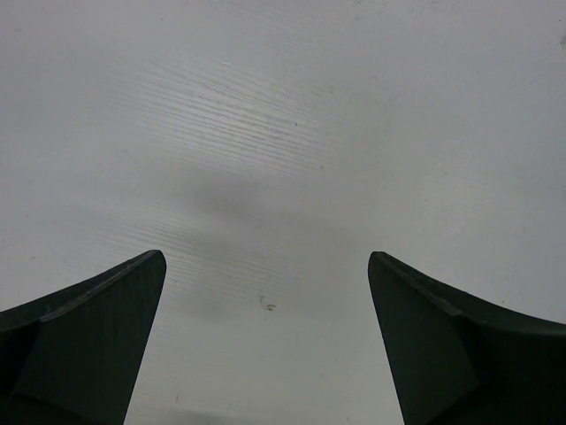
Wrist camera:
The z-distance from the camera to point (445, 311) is 0.083 m.
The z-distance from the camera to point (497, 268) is 0.331 m.
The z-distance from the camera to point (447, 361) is 0.082 m.
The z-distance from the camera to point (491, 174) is 0.314 m.
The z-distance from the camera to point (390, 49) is 0.283 m.
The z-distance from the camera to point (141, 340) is 0.126 m.
